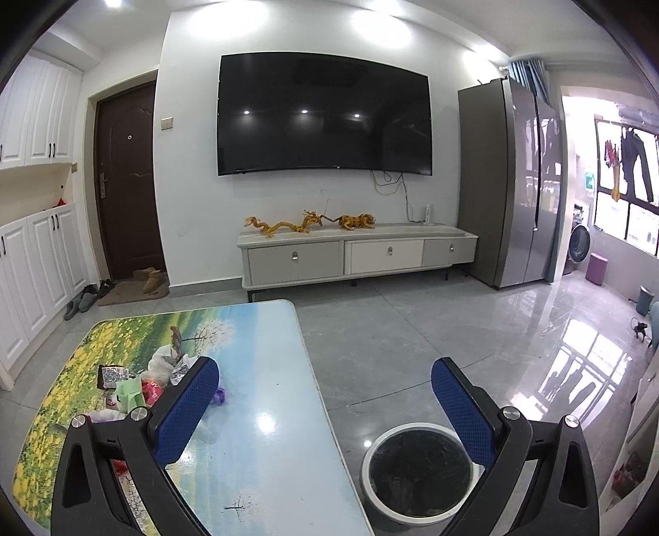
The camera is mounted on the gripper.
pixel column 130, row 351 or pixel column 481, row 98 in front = pixel column 130, row 351
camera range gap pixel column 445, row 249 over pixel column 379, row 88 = 0.41 meters
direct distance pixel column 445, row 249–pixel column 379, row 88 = 1.31 meters
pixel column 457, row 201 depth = 1.97 meters
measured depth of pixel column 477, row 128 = 1.51 meters
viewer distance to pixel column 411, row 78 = 1.36 meters
